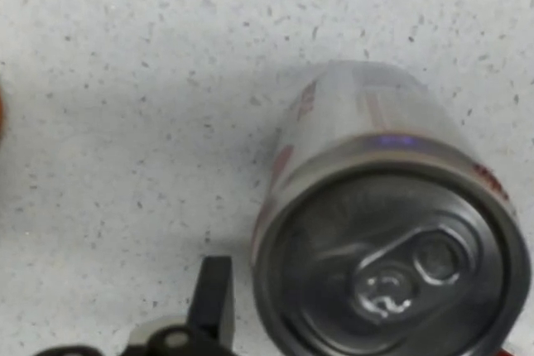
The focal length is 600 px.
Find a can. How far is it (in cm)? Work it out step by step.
Location: (392, 255)
Edges: (265, 199), (530, 275)
Apparent size = sqrt((530 - 265)**2 + (275 - 199)**2) = 276 px
Actual size ~ 5.5 cm
Distance = focal length * actual size / apparent size = 600 * 5.5 / 276 = 12.0 cm
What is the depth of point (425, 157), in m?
0.114
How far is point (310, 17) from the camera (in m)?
0.202
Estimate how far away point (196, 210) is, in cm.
23.0
